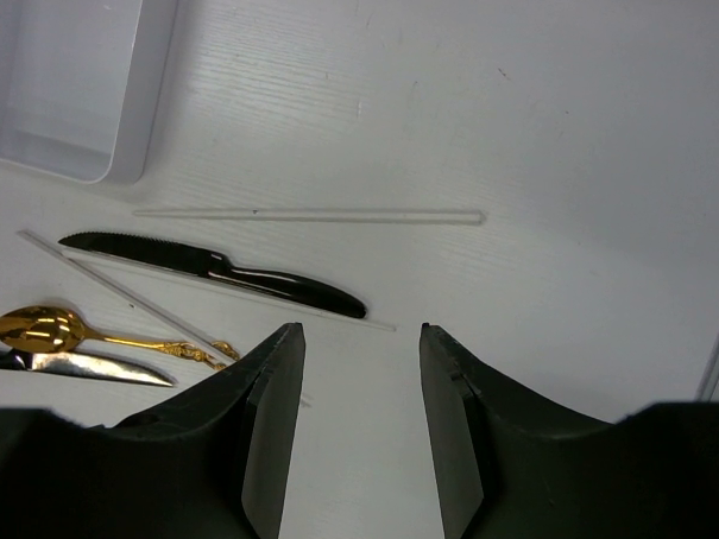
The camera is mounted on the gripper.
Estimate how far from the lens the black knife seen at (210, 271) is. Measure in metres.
0.314m
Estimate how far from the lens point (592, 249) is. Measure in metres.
0.294m
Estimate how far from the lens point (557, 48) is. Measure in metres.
0.281m
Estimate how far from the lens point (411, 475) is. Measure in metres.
0.321m
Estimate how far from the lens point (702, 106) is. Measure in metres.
0.279m
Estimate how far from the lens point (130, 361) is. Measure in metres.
0.328m
